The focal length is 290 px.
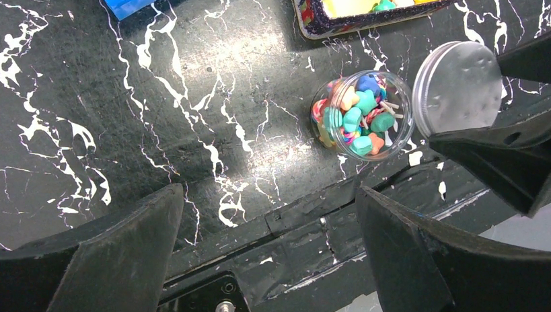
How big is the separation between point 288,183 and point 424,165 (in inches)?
7.09

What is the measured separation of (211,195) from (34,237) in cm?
15.9

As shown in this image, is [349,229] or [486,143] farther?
[349,229]

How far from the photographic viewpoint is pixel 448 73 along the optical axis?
22.0 centimetres

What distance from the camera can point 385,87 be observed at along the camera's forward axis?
0.28m

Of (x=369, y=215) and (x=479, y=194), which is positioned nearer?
(x=369, y=215)

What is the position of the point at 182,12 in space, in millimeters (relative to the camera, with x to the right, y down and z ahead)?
(-85, -131, 264)

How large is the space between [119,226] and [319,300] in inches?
12.07

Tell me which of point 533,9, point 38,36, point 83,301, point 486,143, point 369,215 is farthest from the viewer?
point 533,9

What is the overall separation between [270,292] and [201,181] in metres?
0.15

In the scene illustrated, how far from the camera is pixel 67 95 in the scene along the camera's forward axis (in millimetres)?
247

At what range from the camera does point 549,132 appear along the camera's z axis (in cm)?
12.9

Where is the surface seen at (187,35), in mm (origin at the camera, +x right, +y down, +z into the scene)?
(-82, -112, 268)

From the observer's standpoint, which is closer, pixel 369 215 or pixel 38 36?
pixel 369 215

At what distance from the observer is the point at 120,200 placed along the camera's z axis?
269 millimetres

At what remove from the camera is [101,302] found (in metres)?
0.08

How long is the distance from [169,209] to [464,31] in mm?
394

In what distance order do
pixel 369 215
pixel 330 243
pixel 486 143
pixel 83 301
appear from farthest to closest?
pixel 330 243 > pixel 486 143 > pixel 369 215 > pixel 83 301

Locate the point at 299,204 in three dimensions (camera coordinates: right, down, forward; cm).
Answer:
(2.7, 5.4, 32.5)

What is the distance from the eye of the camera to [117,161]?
0.867 feet

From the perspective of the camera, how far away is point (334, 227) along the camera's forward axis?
0.34 meters

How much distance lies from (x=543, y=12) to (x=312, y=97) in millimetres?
341

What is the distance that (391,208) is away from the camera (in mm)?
110
